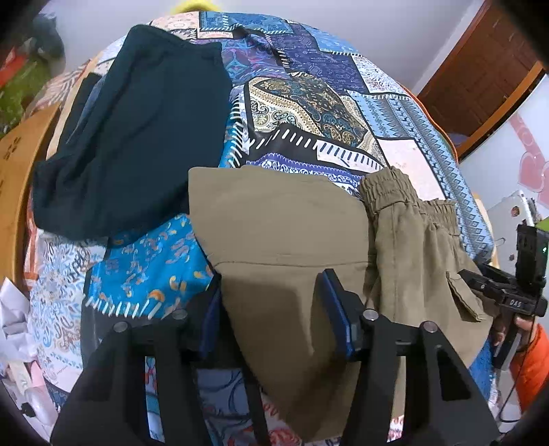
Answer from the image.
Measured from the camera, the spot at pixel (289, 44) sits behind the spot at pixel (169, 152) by 0.183 meters.
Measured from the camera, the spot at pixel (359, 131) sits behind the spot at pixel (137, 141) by 0.094 meters.
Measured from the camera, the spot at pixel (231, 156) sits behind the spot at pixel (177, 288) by 0.052 meters.
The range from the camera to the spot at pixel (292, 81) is 0.257 meters.
